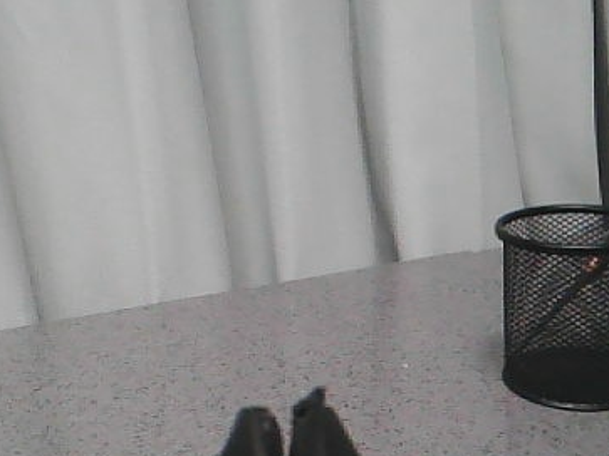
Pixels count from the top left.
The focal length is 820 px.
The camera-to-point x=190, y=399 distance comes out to 50.6 cm.
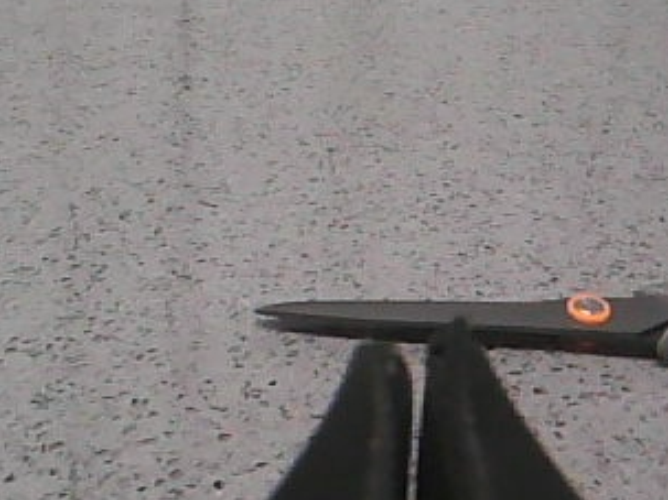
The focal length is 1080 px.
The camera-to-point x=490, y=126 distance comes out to 37.6 cm.
